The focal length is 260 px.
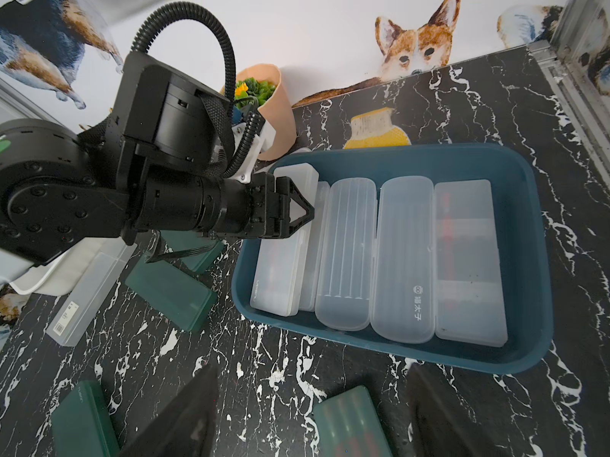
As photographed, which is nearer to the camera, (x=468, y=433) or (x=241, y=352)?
(x=468, y=433)

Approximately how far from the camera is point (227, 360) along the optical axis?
0.387 metres

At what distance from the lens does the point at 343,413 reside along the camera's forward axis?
0.286m

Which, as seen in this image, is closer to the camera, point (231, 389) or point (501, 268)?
point (501, 268)

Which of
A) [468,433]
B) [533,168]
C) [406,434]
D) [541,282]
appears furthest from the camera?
[533,168]

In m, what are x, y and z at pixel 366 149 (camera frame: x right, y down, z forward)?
(0.092, -0.110, 0.383)

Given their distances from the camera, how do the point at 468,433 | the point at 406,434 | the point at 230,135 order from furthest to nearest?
1. the point at 406,434
2. the point at 230,135
3. the point at 468,433

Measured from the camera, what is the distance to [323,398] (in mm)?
321

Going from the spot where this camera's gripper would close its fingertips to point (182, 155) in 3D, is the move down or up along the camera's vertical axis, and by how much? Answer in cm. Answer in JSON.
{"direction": "up", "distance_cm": 10.2}

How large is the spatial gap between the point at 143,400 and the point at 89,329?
0.690 ft

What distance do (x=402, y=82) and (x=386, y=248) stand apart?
14.29 inches

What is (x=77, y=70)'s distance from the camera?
622mm

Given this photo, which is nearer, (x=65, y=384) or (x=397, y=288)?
(x=397, y=288)

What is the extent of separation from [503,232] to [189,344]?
478mm

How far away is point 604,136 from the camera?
0.358m

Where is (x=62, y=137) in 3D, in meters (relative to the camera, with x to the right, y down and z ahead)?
(-0.158, -0.055, 0.172)

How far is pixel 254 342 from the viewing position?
38.5 centimetres

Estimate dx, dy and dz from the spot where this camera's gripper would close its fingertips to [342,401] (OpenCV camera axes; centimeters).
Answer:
(4.0, 13.4, 19.6)

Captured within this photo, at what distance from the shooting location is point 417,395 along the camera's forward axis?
3.37 inches

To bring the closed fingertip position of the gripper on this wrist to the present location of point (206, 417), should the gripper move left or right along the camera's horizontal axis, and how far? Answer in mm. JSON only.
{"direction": "left", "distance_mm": 34}

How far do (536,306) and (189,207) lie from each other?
0.331m

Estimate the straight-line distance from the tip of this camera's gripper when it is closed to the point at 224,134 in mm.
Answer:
180

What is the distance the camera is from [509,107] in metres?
0.410

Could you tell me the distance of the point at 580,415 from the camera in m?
0.237

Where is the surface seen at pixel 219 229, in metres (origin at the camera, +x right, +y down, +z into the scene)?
(-0.084, 0.001, 0.255)

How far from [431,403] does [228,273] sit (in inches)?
16.49

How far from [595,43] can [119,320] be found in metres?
0.957
